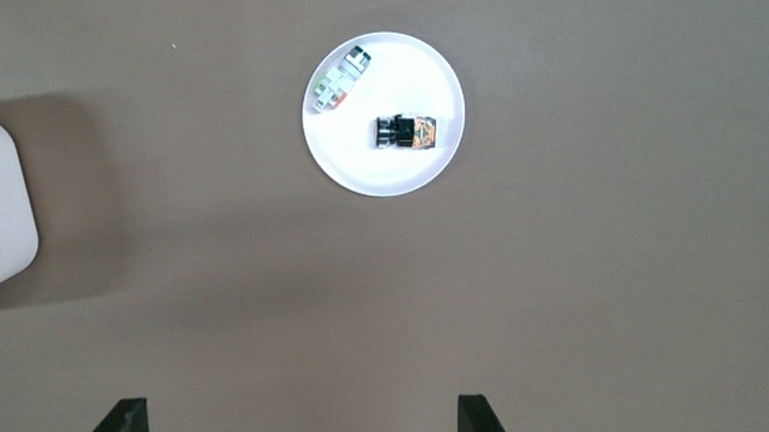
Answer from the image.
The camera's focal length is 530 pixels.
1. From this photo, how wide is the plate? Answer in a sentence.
The real width of the plate is roughly 18.2 centimeters.
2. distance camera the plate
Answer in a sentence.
The camera is separated from the plate by 60.0 centimeters.
